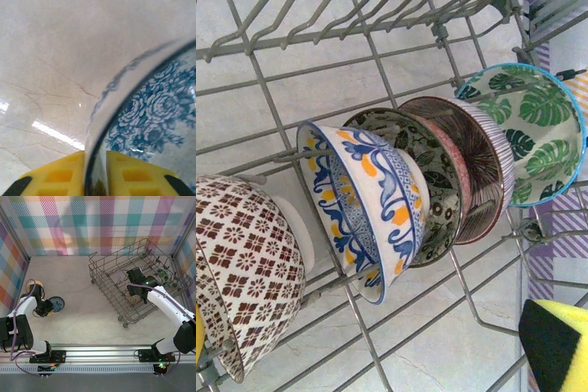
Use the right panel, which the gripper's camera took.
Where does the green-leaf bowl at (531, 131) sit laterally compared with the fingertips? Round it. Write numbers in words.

right by sixteen centimetres

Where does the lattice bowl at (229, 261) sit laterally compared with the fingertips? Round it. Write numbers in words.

left by five centimetres

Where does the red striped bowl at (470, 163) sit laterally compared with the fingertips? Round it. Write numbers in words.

right by seven centimetres

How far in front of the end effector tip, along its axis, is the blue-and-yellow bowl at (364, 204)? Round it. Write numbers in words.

seven centimetres

